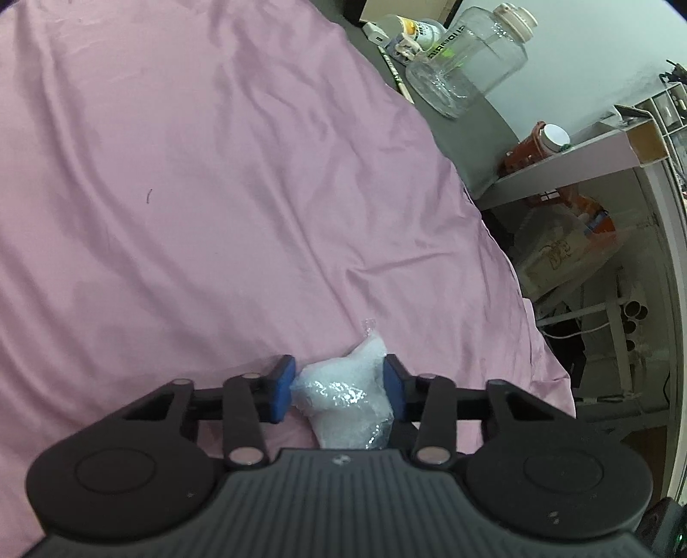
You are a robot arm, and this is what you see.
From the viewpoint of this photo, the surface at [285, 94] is 20.9 centimetres away.
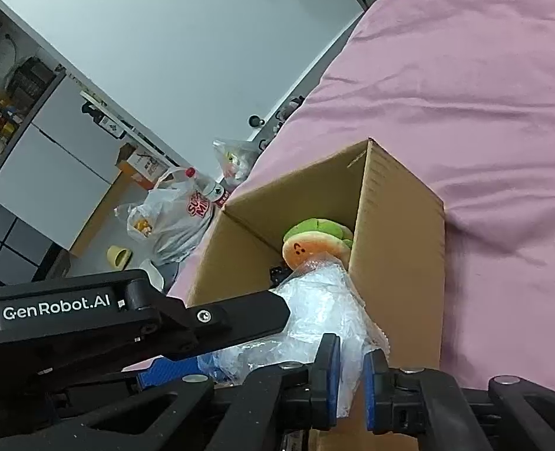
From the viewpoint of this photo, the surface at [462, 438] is 6.2 centimetres away.
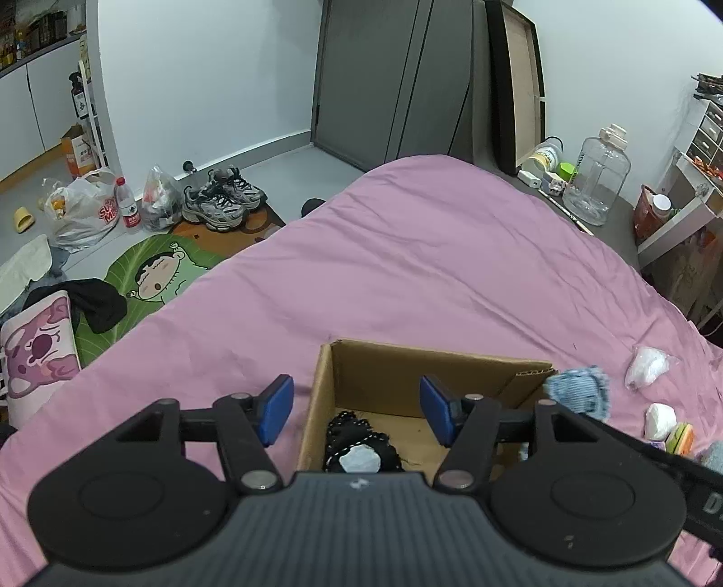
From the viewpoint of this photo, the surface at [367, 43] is 103.4 centimetres away.
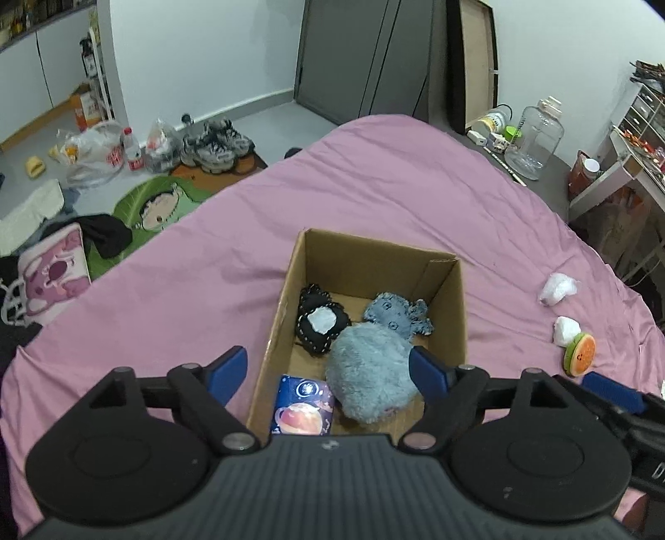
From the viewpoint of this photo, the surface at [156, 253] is 35.1 centimetres away.
